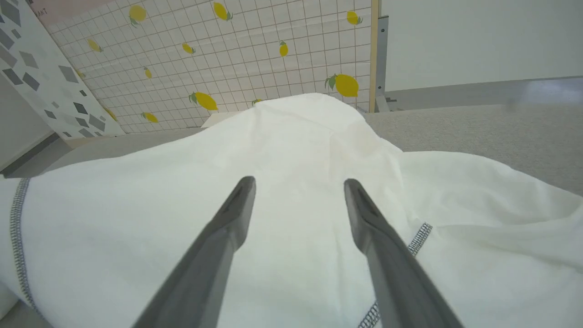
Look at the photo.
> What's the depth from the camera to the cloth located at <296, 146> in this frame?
The photo places the cloth located at <296, 146> at a depth of 26.9 cm.
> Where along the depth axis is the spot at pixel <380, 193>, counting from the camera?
The camera's distance to the spot at pixel <380, 193> comes out to 21.7 cm.
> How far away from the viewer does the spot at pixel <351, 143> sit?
From the lens, the spot at pixel <351, 143> is about 26.1 cm away.
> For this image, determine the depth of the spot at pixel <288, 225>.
The z-distance from the camera to the spot at pixel <288, 225> is 20.7 cm.
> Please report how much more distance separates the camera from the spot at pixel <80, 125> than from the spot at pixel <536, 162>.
The spot at pixel <80, 125> sits deeper in the scene than the spot at pixel <536, 162>, by 101.3 cm.
